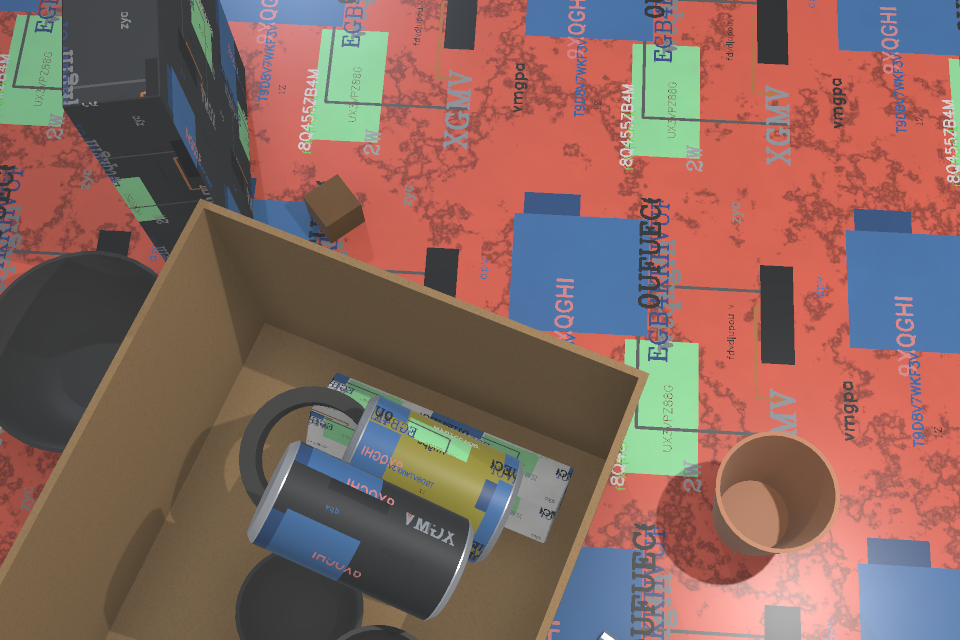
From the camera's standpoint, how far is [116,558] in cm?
86.6

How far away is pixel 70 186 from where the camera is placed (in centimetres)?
103.2

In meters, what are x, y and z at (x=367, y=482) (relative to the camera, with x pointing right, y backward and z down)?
(-0.066, -0.734, 0.096)

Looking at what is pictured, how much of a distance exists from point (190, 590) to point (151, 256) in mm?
272

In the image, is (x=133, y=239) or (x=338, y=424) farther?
(x=133, y=239)

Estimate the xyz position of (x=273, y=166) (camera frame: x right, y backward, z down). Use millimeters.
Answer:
(-171, -1035, -127)

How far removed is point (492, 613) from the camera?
2.979ft

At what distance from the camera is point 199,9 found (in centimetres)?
87.4

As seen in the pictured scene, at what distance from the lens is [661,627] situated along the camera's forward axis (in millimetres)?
906

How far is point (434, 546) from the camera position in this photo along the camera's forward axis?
725 millimetres

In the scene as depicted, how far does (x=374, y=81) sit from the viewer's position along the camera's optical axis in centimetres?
106.1

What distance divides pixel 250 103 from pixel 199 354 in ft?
0.908

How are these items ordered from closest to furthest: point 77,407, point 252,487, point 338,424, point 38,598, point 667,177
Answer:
point 38,598
point 252,487
point 338,424
point 77,407
point 667,177

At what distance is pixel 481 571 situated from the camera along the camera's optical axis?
0.918m

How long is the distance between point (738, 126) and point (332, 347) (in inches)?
15.15

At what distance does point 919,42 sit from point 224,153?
1.951 ft

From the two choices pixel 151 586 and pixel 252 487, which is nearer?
pixel 252 487
